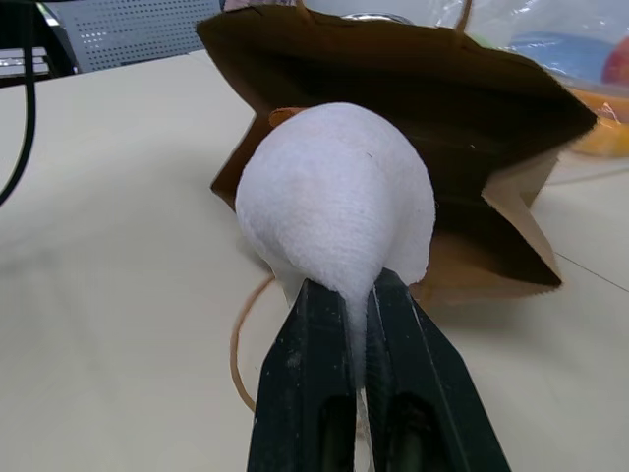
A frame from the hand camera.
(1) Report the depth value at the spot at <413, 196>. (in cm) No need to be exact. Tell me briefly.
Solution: The depth is 10 cm.
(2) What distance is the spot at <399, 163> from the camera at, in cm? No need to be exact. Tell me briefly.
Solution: Approximately 10 cm.
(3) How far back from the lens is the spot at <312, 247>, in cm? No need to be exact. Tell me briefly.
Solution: Approximately 8 cm.
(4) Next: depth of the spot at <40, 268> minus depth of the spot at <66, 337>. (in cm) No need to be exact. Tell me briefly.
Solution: The spot at <40, 268> is farther by 4 cm.
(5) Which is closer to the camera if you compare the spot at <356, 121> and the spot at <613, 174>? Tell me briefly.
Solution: Should be the spot at <356, 121>.
